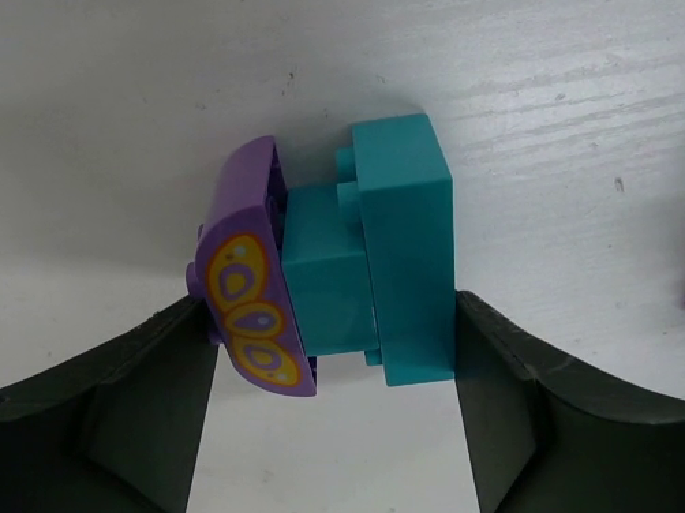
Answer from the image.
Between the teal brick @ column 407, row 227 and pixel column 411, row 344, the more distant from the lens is pixel column 411, row 344.
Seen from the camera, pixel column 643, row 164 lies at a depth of 0.14m.
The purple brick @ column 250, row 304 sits 0.12m from the camera.
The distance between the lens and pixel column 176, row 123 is 0.13m.
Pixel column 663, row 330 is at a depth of 0.18m.
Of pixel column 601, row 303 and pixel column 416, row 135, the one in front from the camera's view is pixel column 416, row 135.
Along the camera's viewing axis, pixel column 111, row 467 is 0.08m out.
